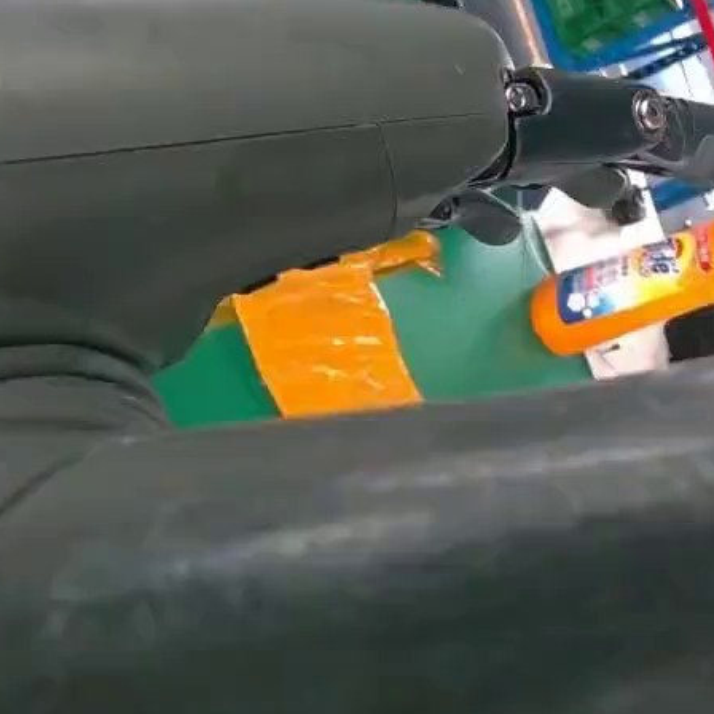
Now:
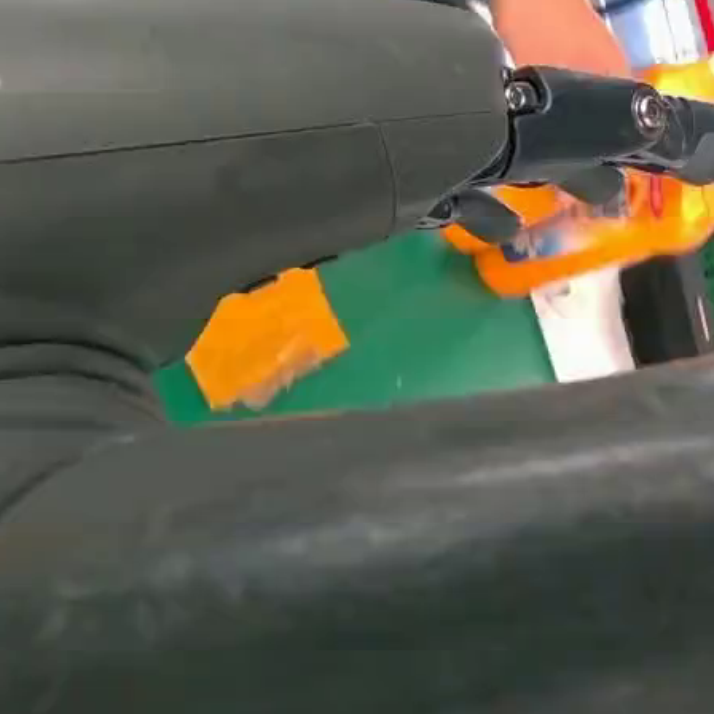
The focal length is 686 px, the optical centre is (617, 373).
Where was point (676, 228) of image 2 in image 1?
out of view
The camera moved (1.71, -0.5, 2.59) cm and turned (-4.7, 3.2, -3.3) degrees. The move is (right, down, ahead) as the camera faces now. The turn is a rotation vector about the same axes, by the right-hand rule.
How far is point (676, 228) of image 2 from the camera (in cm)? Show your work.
Same point in image 1: out of view, so can't triangulate
Depth by eye ≈ 58.2 cm
